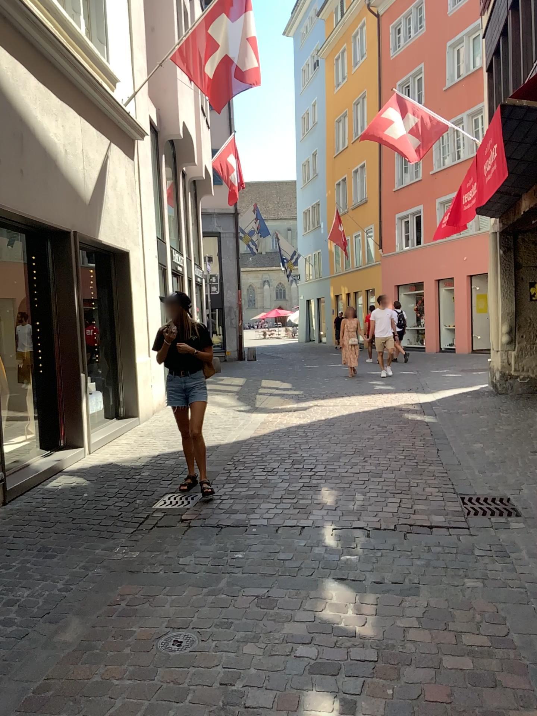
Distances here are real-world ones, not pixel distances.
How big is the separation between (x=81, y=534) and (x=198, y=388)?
148 centimetres

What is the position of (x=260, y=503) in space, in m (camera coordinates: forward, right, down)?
(4.45, -0.07, 1.10)

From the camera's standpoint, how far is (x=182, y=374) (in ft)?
16.0

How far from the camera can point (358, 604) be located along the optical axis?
9.36ft

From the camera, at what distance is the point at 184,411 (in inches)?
192

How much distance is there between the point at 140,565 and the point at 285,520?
1.06 meters

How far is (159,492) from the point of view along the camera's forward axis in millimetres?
4824

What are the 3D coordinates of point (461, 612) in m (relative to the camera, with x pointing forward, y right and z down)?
(2.75, 0.88, 1.18)

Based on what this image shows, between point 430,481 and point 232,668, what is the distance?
2909 mm

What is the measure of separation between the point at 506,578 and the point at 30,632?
2.36 metres

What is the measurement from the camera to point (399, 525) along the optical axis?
3908 millimetres

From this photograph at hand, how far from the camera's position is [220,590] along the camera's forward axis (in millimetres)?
3078

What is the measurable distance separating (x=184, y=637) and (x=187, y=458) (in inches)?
90.0

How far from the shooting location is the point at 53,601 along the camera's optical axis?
3.06m

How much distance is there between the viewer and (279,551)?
3.56m

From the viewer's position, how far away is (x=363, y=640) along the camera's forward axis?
2.53 meters

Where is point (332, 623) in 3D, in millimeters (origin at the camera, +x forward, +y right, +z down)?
(2678, 283, 1201)
